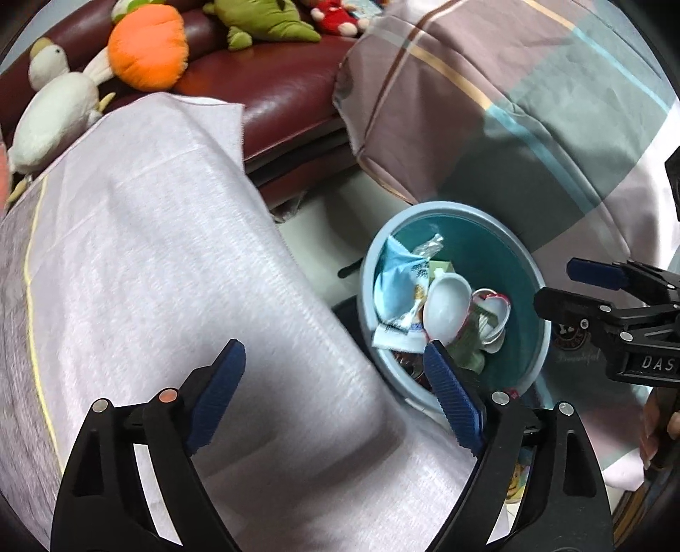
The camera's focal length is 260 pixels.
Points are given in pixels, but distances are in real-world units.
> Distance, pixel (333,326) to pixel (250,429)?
7.9 cm
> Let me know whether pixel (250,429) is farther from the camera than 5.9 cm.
yes
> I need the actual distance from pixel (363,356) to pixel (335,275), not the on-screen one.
55.9 cm
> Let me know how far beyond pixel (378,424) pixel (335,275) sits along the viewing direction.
58.5 cm
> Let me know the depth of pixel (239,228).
17.2 cm
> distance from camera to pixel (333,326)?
15.8 cm
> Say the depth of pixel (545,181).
18.9 cm
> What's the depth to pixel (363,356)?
15.7 cm
